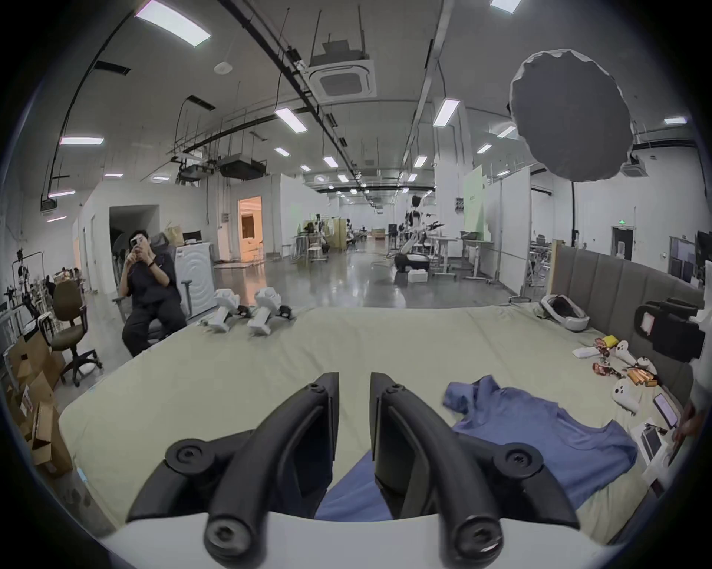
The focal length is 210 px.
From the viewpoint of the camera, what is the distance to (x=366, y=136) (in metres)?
6.181

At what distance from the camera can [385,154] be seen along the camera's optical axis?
22.349 ft

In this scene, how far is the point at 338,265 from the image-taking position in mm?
5235

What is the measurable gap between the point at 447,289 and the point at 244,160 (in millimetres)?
6470

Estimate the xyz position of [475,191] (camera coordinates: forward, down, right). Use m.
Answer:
(3.355, -1.808, 2.285)

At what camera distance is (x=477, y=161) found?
5480 millimetres

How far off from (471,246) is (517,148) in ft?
17.062

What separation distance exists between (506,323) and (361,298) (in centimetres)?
218.4

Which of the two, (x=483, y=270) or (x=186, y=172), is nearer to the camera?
(x=483, y=270)

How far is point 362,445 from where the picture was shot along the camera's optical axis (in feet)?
1.053

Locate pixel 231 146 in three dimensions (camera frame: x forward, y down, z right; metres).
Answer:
(5.125, -4.587, -4.079)

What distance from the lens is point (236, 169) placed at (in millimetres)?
5292

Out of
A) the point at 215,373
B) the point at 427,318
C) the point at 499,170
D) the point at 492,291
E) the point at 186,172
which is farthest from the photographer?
the point at 499,170

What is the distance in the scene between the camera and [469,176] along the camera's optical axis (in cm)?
351.9

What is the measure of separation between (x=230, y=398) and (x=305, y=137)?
7532mm

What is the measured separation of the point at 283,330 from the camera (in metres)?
0.811

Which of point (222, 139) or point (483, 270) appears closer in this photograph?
point (483, 270)

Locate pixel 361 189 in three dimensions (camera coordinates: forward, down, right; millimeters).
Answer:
(6777, -3306, 184)

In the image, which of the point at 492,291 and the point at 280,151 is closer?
the point at 492,291

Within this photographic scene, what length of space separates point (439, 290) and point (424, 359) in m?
2.613

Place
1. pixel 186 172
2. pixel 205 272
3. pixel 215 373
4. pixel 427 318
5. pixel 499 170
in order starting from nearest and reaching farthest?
1. pixel 215 373
2. pixel 427 318
3. pixel 205 272
4. pixel 186 172
5. pixel 499 170

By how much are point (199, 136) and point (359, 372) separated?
7.696 m

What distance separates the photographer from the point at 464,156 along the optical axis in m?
4.812
